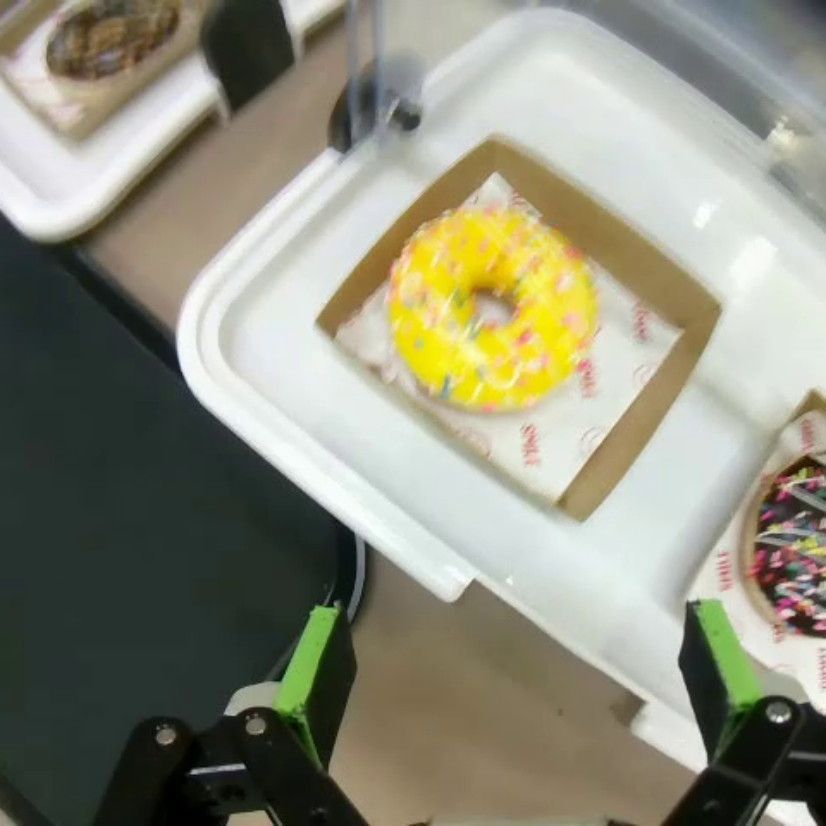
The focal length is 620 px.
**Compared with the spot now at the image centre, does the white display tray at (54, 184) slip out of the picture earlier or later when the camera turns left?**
Later.

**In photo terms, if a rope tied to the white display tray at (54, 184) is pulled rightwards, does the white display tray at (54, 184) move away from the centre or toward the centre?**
Toward the centre.

